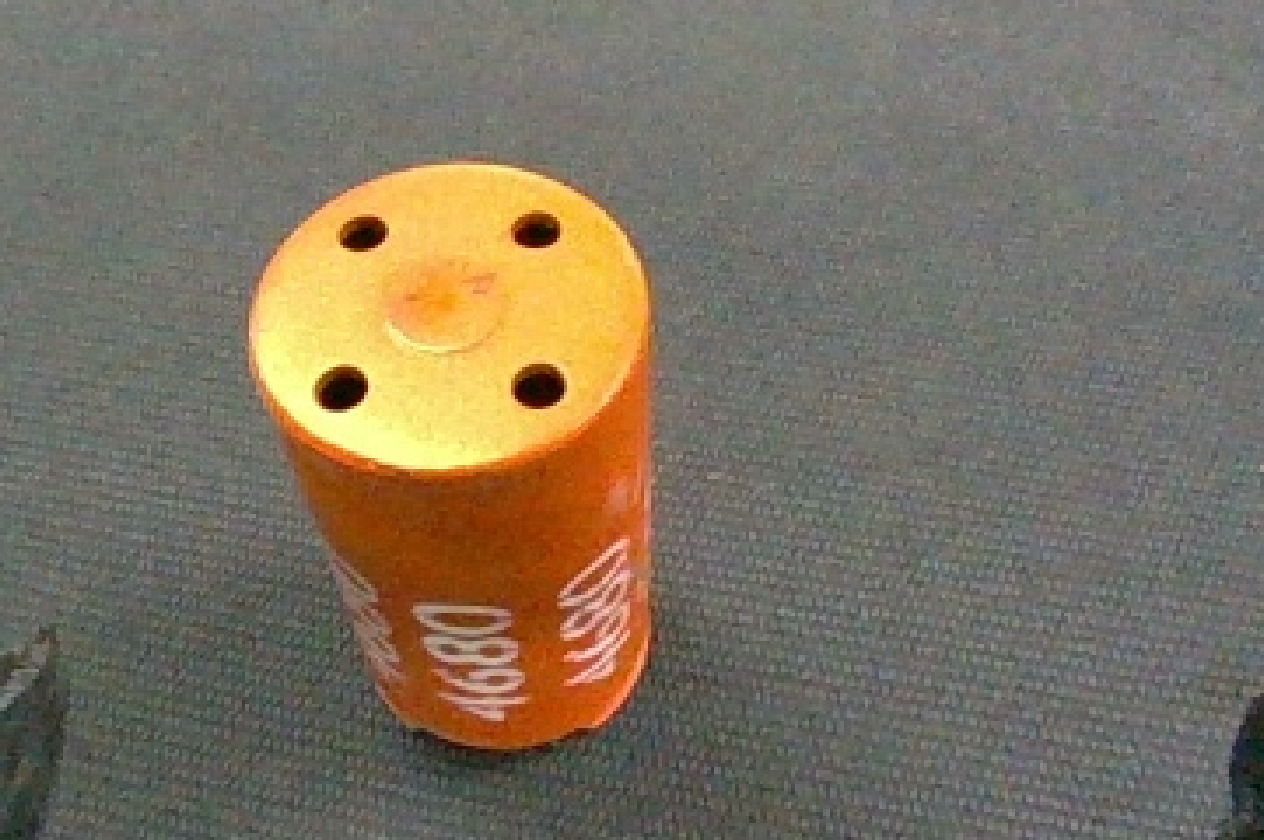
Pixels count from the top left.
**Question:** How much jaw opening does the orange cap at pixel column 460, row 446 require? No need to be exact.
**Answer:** Roughly 4 cm.

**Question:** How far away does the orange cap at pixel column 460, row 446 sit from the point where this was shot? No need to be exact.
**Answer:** About 15 cm from the camera.

